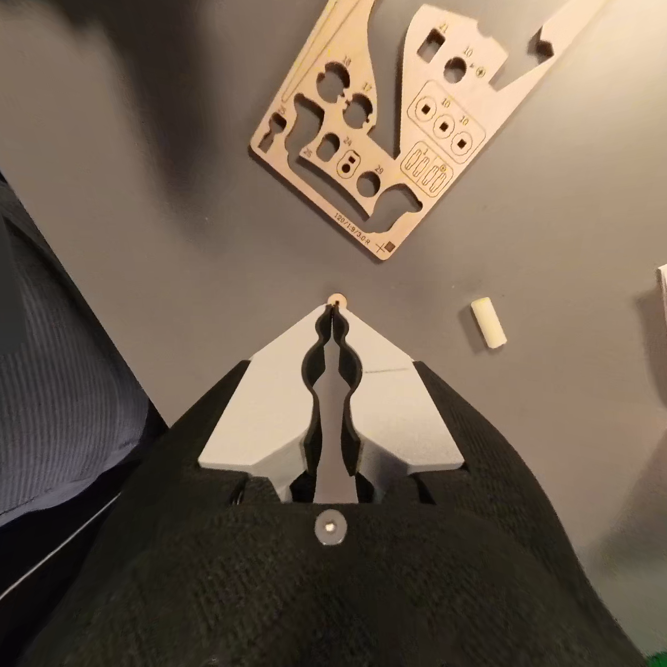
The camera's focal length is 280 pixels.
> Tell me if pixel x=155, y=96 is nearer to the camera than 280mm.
yes
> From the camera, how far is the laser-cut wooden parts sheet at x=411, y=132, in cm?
I'd say 13.0cm.
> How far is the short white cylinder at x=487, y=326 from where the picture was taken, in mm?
Somewhere near 150mm.
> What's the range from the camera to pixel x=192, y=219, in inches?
Around 6.1in.
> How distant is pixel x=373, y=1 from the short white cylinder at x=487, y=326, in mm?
Looks like 154mm.
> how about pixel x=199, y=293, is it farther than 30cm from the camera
no
